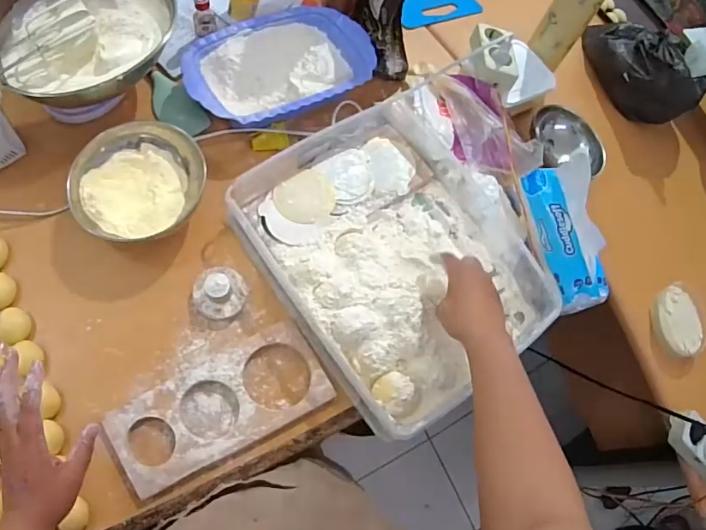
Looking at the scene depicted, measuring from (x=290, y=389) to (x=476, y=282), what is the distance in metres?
0.245

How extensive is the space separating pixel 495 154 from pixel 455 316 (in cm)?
30.8

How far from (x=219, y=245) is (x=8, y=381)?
33.4cm

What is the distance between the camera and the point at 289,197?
0.662 metres

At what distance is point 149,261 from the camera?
623 millimetres

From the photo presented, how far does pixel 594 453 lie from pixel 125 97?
53.82 inches

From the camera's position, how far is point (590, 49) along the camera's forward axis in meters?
0.898

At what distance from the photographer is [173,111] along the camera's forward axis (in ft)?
2.291

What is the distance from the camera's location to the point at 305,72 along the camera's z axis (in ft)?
2.353

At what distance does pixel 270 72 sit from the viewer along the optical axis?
0.736m

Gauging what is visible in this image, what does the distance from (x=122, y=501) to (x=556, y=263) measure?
2.017 ft

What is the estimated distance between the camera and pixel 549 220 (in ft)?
2.208

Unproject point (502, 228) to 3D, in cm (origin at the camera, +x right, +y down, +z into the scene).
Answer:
(20.9, -5.3, 71.2)

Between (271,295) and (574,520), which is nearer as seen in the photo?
(574,520)

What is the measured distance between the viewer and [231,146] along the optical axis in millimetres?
711

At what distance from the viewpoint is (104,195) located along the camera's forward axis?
0.612 meters

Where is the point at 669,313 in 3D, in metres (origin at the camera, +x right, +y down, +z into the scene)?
(0.509, 0.057, 0.728)

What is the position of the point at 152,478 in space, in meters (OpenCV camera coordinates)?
(-0.220, 0.237, 0.524)

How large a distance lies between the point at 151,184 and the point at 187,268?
0.393ft
